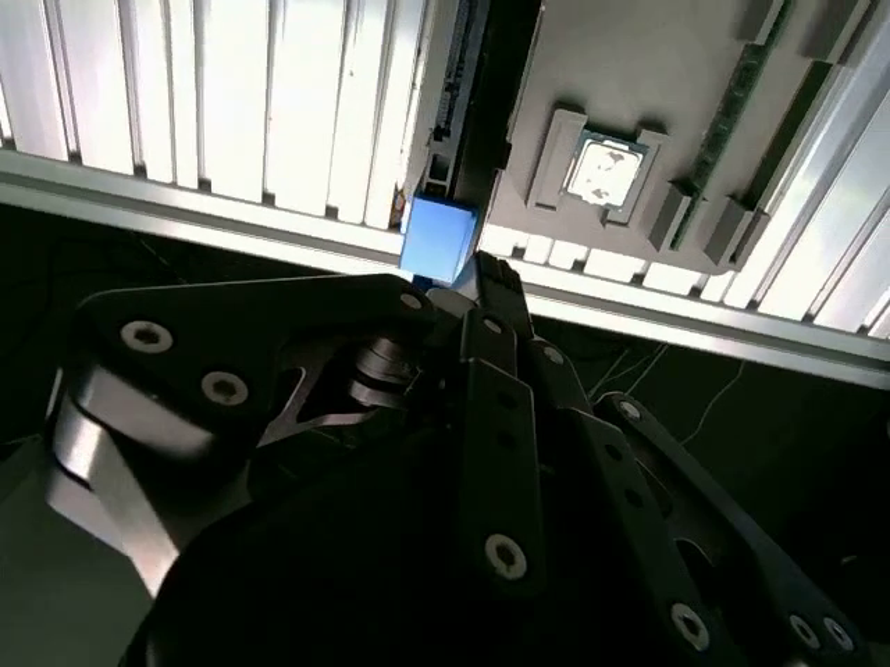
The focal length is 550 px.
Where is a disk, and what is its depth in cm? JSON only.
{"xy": [438, 236], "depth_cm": 17.6}
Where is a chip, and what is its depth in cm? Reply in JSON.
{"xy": [608, 170], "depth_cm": 29.9}
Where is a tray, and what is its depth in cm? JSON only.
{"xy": [556, 71], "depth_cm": 28.4}
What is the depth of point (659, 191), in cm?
31.3
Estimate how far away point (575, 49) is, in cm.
27.9
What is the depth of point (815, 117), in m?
0.30
